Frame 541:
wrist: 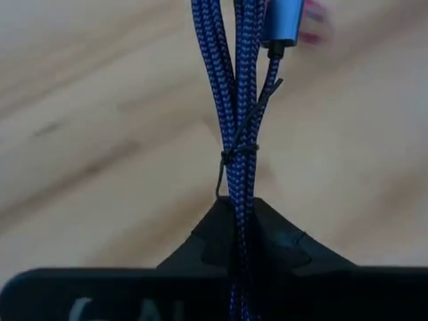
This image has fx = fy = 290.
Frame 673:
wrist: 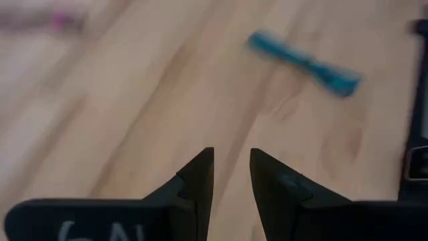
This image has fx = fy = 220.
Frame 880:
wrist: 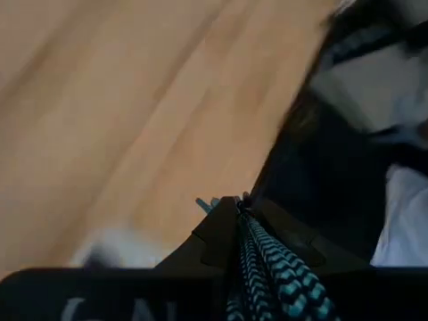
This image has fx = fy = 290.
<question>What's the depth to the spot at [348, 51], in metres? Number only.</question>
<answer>0.807</answer>
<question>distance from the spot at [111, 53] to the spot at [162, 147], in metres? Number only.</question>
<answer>0.133</answer>
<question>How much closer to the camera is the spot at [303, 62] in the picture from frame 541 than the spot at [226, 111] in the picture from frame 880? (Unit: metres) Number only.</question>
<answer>0.210</answer>
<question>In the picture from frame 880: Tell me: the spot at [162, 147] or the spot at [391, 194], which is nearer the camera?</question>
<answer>spot at [162, 147]</answer>
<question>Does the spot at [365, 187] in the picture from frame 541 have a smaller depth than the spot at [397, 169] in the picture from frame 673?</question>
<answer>yes</answer>
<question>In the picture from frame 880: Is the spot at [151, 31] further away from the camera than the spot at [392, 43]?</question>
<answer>no</answer>
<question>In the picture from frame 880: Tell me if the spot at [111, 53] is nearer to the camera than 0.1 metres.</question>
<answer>no</answer>
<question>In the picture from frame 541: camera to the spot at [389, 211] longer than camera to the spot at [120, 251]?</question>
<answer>yes</answer>
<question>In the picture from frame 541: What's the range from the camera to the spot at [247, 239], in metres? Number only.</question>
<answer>0.088</answer>
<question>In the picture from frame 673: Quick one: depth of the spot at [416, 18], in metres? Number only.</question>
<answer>0.397</answer>
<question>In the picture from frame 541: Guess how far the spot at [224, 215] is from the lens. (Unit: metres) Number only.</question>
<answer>0.086</answer>
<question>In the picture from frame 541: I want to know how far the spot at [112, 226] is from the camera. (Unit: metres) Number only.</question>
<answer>0.207</answer>
